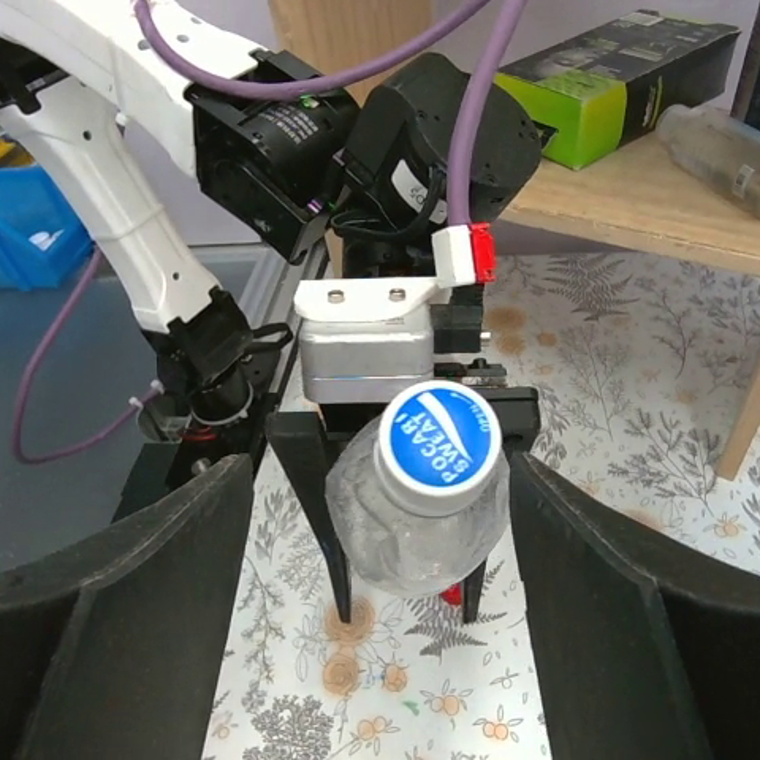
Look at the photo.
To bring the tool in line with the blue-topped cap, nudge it right.
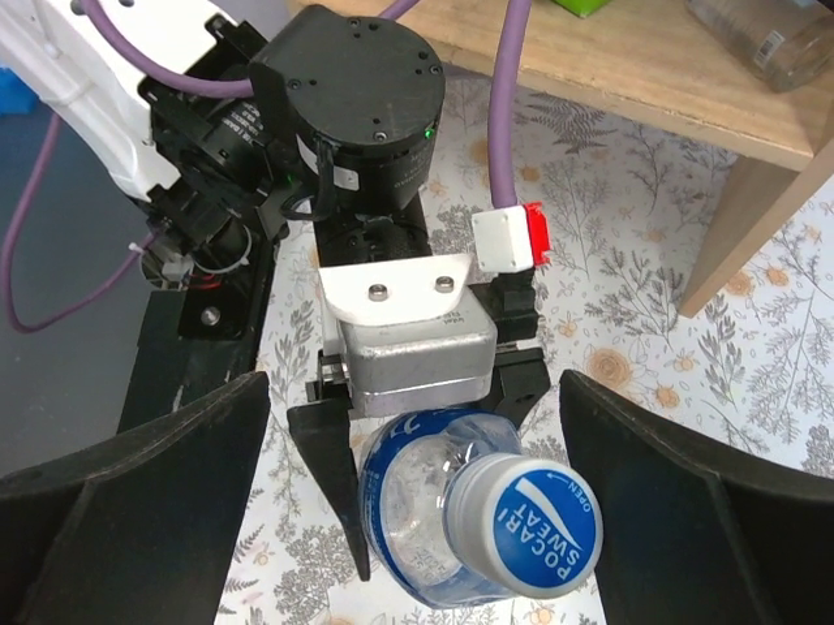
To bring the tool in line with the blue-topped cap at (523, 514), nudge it right.
